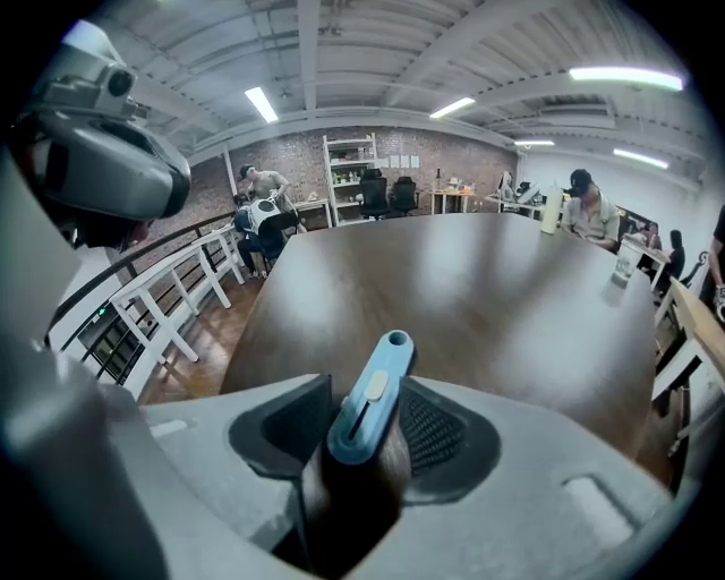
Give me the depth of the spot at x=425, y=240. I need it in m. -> 0.405 m.
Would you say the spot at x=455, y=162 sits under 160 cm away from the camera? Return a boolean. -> False
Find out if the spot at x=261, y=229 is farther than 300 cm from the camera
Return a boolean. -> False
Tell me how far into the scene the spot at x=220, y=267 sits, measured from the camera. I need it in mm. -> 2473 mm.
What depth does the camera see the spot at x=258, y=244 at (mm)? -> 1609 mm.
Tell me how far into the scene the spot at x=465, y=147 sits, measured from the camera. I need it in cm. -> 358.1 cm.
